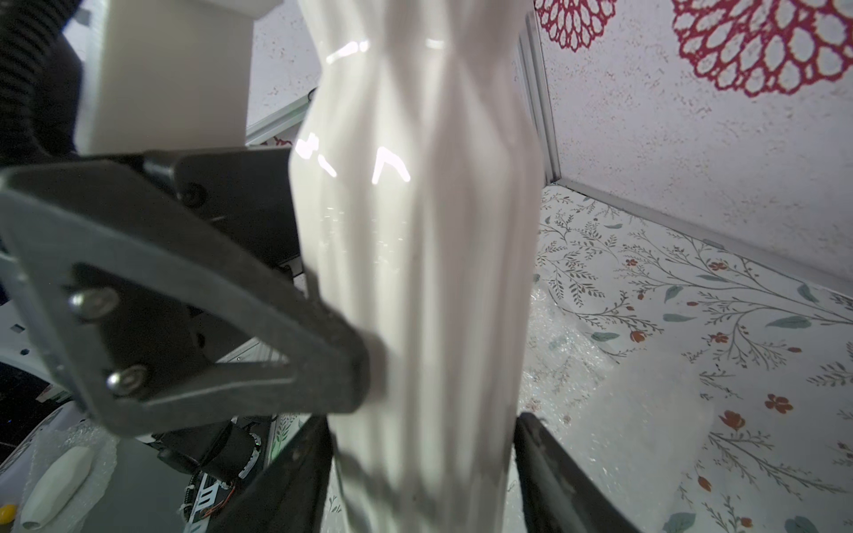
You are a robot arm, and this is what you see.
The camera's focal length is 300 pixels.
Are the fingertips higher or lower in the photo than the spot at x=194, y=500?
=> Higher.
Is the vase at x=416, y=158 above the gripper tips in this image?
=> Yes.
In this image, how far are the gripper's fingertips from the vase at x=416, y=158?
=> ~0.080 metres.
